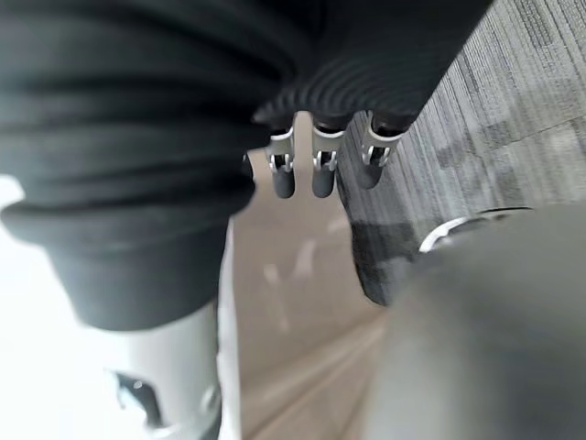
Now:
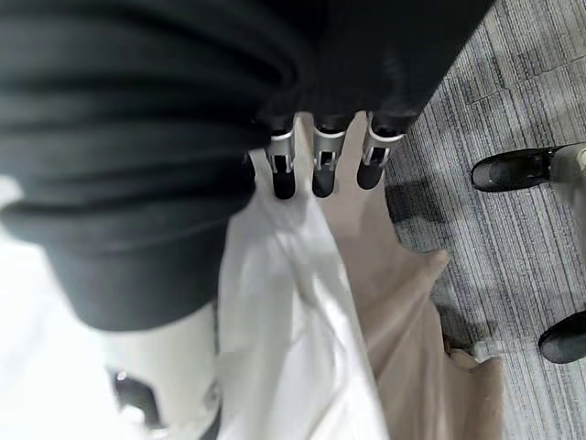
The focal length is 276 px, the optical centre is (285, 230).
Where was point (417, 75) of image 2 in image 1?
on the gripper
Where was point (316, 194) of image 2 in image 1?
on the gripper
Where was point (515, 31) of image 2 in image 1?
[485, 104]
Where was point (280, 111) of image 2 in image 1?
on the gripper
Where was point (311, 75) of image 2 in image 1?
on the gripper
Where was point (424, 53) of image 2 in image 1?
on the gripper
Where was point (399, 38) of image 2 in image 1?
on the gripper
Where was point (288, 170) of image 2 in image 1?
on the gripper
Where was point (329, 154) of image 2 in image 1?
on the gripper
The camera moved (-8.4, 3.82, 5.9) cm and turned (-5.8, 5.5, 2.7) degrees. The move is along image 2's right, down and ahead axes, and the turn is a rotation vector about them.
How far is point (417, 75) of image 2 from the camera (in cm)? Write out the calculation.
Same point in image 1: it moves with the camera, so can't triangulate
Estimated depth: about 7.0 cm
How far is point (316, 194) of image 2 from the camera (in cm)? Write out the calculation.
Same point in image 1: it moves with the camera, so can't triangulate
Estimated depth: about 16.6 cm
